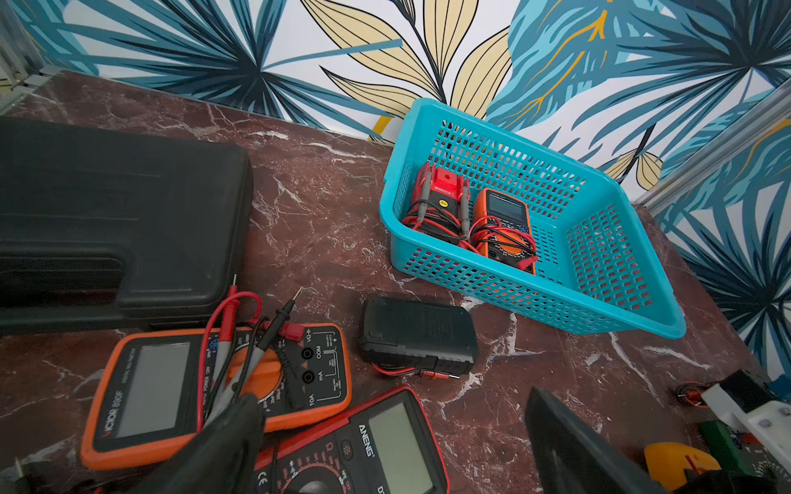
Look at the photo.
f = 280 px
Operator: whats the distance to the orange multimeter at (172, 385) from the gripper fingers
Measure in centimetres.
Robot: 19.6 cm.
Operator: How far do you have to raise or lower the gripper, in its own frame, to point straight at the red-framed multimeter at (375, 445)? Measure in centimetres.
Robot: 14.6 cm down.
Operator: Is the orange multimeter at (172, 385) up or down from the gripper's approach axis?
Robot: Down.
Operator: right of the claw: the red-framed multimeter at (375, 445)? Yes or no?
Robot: No.
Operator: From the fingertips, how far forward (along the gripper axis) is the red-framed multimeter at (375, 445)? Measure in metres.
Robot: 0.068 m.
